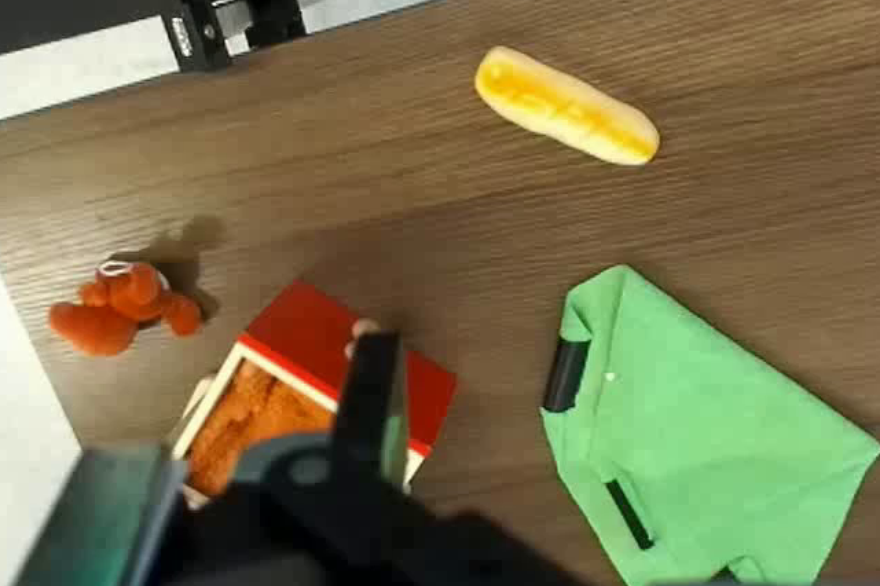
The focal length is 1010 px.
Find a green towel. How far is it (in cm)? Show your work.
Location: (719, 429)
Edges: (550, 373), (824, 562)
Size in the image = sqrt((824 - 550)^2 + (562 - 373)^2) = 333 px
True size: about 19.0 cm
Distance from the camera = focal length * true size / size in the image = 1010 * 19.0 / 333 = 57.6 cm
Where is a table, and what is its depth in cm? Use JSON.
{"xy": [869, 99], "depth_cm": 50.3}
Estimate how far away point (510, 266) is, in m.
0.57
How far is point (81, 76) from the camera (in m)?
1.44
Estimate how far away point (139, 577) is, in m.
0.10
